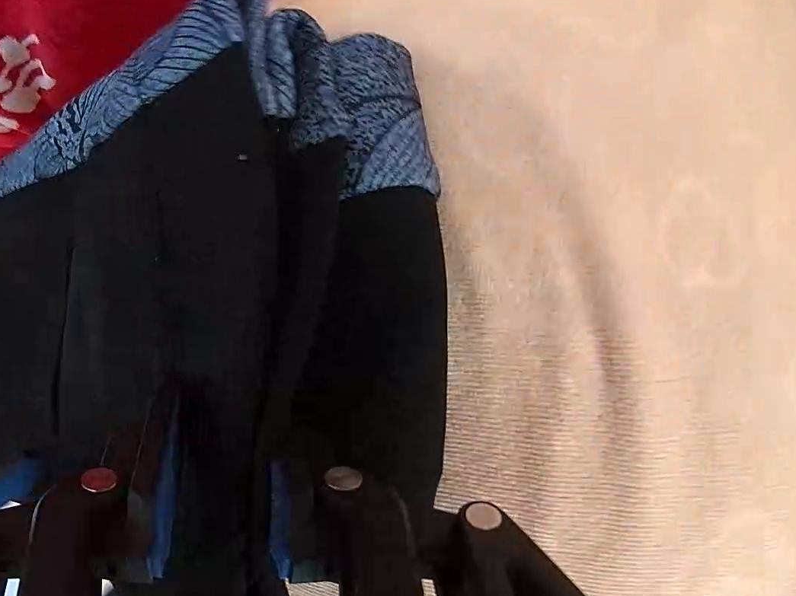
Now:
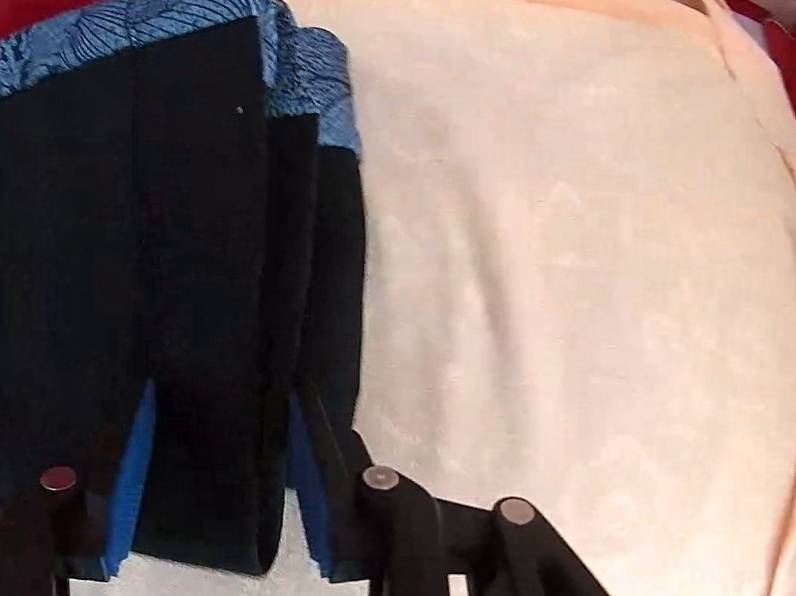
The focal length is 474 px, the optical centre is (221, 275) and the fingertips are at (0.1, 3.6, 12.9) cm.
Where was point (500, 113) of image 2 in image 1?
[599, 89]
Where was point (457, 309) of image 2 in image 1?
[564, 360]
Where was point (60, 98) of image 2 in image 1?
[106, 166]
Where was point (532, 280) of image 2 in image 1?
[657, 313]
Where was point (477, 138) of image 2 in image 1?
[572, 127]
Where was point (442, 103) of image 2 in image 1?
[526, 89]
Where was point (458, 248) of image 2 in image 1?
[565, 280]
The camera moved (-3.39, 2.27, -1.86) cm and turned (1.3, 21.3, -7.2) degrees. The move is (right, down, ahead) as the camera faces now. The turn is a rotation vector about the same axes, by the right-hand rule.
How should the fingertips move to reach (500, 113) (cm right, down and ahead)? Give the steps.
Match in image 1: (599, 89)
Lens distortion: too large to triangulate
Depth by eye ≈ 15.1 cm
Right of the camera ≈ 10.7 cm
Down from the camera ≈ -6.2 cm
From the fingertips = (right, down, depth) - fingertips = (10.7, -6.2, 15.1) - (0.1, 3.6, 12.9) = (10.6, -9.8, 2.2) cm
Between the fingers? no
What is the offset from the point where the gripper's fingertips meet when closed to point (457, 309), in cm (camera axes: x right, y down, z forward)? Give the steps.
Match in image 1: (564, 360)
Lens distortion: too large to triangulate
Depth by eye ≈ 14.6 cm
Right of the camera ≈ 8.0 cm
Down from the camera ≈ 1.1 cm
From the fingertips = (right, down, depth) - fingertips = (8.0, 1.1, 14.6) - (0.1, 3.6, 12.9) = (7.9, -2.5, 1.7) cm
Between the fingers? no
